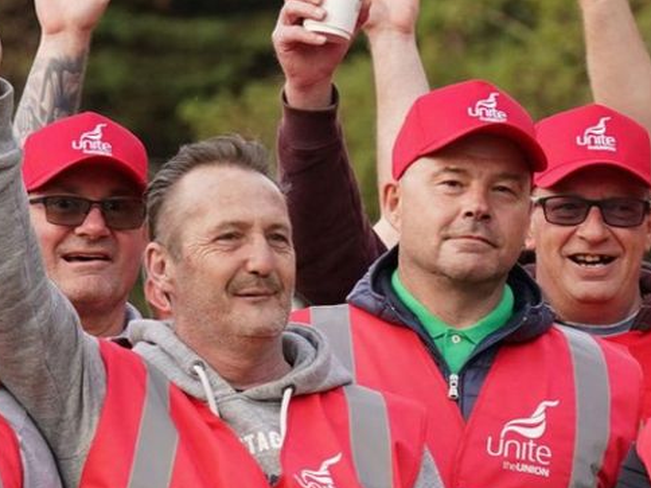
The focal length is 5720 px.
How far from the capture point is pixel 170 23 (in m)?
54.5

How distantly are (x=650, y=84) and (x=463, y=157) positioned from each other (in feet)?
6.96

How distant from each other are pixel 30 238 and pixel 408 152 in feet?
9.16

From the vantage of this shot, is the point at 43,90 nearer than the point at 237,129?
Yes

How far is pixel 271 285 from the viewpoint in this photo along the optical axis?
1461cm

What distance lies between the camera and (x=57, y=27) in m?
18.1

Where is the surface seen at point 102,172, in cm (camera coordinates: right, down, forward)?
(-64, -20, 1645)

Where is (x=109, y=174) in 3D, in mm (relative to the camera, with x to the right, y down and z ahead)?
(-621, -201, 16464)

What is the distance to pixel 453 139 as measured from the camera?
16065mm

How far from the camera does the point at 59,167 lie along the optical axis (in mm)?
16323

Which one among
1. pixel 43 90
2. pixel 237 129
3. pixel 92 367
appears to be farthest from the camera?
pixel 237 129

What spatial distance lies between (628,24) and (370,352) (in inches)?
96.7

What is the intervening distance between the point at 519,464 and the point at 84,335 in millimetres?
1589

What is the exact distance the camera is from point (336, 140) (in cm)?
1688

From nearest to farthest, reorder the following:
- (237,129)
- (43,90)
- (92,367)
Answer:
1. (92,367)
2. (43,90)
3. (237,129)

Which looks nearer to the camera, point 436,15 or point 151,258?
point 151,258

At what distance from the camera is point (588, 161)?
17.1 meters

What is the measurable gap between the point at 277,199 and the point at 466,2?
33018 mm

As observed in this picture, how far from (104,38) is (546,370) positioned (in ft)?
130

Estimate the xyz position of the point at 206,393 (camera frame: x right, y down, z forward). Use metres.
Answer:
(-0.30, 0.38, 14.39)

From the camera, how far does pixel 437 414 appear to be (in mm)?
15566

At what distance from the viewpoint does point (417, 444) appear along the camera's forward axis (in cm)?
1456
